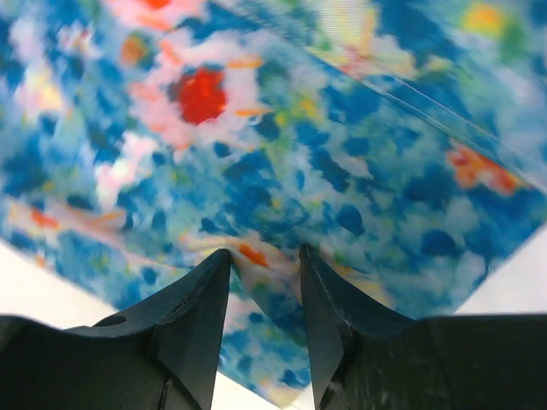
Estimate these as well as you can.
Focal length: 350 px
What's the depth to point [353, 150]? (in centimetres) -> About 12.5 centimetres from the camera.
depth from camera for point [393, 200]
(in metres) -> About 0.127 metres.
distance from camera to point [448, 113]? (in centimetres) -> Approximately 11.5 centimetres.
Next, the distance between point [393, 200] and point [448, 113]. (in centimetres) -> Best guess: 3.4 centimetres.
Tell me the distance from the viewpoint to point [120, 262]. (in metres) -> The depth is 0.166 metres.
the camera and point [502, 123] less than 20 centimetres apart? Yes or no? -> yes
